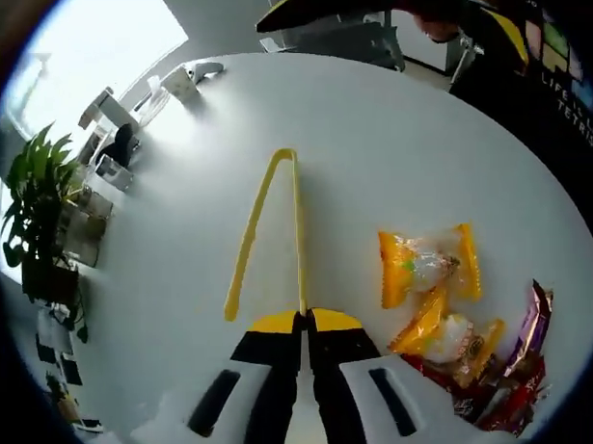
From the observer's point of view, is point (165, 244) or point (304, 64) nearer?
point (165, 244)

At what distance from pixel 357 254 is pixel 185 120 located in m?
0.393

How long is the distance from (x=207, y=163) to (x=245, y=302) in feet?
0.573

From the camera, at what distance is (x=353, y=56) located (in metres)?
0.540

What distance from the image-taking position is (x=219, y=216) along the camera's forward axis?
7.36 inches

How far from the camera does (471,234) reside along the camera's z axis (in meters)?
0.100

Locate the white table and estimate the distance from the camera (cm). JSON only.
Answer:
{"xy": [397, 174], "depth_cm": 14.6}

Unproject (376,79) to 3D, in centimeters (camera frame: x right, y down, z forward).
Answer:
(10.2, -18.7, 20.2)

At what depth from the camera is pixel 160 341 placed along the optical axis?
0.506 feet

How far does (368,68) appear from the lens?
216 millimetres

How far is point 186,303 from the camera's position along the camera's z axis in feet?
0.530

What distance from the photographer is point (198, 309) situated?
15.5 cm

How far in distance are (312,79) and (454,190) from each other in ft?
0.776

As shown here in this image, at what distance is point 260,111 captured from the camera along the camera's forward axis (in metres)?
0.239

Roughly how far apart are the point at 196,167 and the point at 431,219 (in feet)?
0.868

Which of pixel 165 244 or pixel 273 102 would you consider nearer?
pixel 165 244

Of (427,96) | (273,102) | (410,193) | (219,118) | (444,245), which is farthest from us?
(219,118)

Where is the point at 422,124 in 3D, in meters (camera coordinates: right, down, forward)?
(0.124, -0.097, 0.155)
